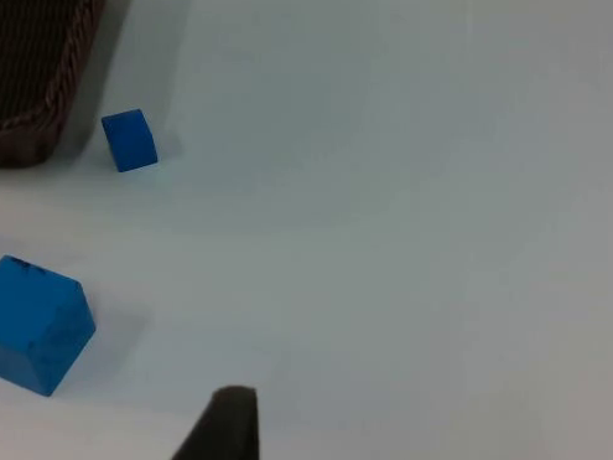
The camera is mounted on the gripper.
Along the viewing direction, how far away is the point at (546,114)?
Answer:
Roughly 57.8cm
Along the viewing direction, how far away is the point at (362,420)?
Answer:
Roughly 41.2cm
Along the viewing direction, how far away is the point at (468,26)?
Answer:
Roughly 64.8cm
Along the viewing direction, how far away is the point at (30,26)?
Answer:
Roughly 62.8cm
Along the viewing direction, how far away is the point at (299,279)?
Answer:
Roughly 47.3cm
